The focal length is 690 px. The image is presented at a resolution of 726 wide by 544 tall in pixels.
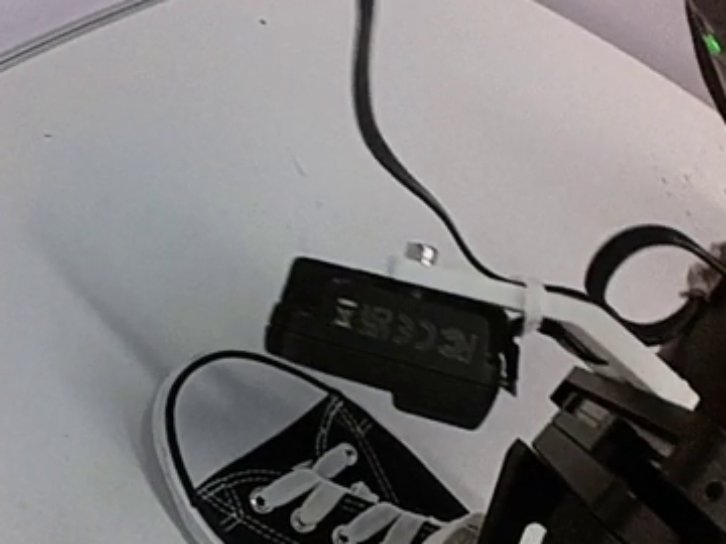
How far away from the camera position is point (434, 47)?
0.541m

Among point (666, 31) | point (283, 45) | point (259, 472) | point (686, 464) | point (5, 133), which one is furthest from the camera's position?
point (666, 31)

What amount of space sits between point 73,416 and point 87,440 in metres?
0.015

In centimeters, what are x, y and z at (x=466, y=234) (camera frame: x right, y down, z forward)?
(6.1, -2.2, 40.2)

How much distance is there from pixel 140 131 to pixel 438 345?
340 millimetres

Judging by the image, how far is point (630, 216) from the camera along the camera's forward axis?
442 mm

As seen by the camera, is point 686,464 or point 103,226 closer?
point 686,464

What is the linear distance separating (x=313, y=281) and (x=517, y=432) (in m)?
0.208

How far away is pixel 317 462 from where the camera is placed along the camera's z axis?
9.87 inches

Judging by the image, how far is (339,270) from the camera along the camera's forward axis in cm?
14.7

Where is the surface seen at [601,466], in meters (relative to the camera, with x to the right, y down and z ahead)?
(0.052, 0.040, 0.138)

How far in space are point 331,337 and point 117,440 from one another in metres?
0.184

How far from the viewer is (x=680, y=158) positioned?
19.78 inches

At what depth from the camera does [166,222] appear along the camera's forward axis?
0.374m

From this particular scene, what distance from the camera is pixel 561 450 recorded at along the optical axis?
0.508 ft

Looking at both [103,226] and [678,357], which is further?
[103,226]

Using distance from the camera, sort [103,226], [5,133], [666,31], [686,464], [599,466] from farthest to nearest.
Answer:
[666,31], [5,133], [103,226], [599,466], [686,464]

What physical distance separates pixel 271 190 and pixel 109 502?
20.8 centimetres

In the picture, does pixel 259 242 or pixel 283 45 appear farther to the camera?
pixel 283 45

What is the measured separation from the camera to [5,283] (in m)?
0.330

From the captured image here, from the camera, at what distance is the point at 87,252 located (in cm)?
35.2

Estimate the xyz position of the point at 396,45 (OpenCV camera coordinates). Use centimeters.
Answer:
(3.0, -18.2, 53.5)

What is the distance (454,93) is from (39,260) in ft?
1.038
